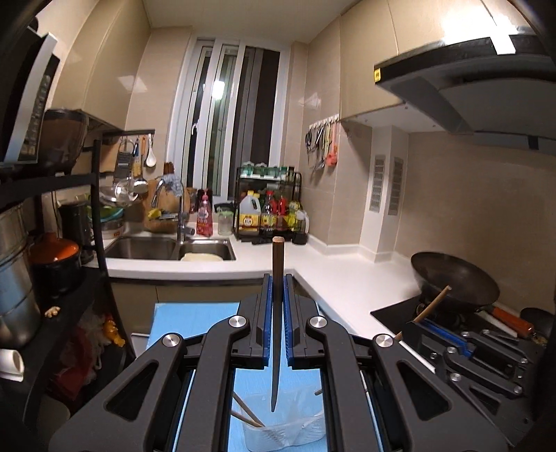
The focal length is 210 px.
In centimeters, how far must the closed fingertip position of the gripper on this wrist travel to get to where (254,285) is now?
77.1

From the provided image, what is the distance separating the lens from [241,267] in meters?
0.87

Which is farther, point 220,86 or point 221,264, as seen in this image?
point 220,86

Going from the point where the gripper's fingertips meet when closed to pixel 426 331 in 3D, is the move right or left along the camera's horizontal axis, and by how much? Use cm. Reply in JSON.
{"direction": "right", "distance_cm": 10.4}

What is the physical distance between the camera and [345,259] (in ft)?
3.41

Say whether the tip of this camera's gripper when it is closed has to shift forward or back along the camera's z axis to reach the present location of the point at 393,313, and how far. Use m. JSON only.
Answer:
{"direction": "forward", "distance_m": 0.443}

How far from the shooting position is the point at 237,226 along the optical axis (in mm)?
1215

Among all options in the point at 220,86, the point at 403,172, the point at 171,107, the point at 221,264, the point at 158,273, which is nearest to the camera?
the point at 158,273

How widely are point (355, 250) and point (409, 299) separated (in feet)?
1.65

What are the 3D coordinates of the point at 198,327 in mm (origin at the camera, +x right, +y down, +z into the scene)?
(-226, 288, 531)

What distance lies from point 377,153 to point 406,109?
379 mm

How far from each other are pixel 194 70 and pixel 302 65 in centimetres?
78.2

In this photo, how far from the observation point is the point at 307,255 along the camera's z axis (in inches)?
42.59

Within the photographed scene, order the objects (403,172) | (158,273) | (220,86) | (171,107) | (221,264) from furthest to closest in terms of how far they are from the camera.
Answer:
1. (220,86)
2. (171,107)
3. (403,172)
4. (221,264)
5. (158,273)

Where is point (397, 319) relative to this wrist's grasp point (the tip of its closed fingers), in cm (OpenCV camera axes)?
(36.5, 25.1, 40.8)

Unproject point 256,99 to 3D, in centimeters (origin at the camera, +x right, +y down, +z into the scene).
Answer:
(-15.2, -89.0, 130.4)

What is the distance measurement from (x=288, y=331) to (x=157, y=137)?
139.1cm

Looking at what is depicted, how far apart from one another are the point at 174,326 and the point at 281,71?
1.65 meters

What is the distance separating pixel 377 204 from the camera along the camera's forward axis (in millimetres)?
1016

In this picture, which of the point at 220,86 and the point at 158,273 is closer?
the point at 158,273

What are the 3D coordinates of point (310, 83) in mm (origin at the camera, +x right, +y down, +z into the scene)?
(218, -973, 1211)

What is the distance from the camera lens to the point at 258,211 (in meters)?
1.23

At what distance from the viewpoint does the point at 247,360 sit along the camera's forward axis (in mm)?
64

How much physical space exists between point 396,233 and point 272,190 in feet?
2.53

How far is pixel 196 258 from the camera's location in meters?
1.01

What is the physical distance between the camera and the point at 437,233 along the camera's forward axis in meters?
0.79

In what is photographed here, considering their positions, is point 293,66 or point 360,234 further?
point 293,66
